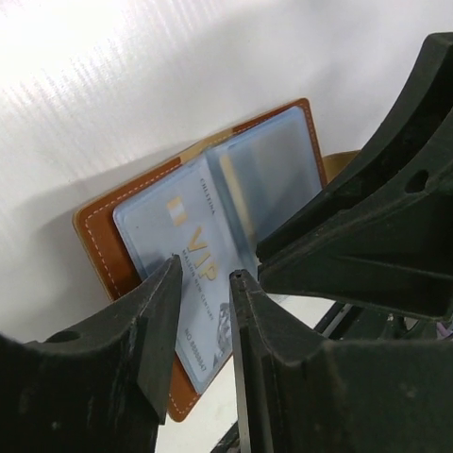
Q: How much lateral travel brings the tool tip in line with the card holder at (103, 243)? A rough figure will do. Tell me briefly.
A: Best guess: 38 mm to the left.
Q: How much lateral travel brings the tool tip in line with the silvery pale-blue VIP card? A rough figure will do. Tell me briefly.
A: Best guess: 13 mm to the left.
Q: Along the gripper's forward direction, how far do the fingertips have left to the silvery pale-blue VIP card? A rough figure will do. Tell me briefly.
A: 27 mm in the pointing direction.
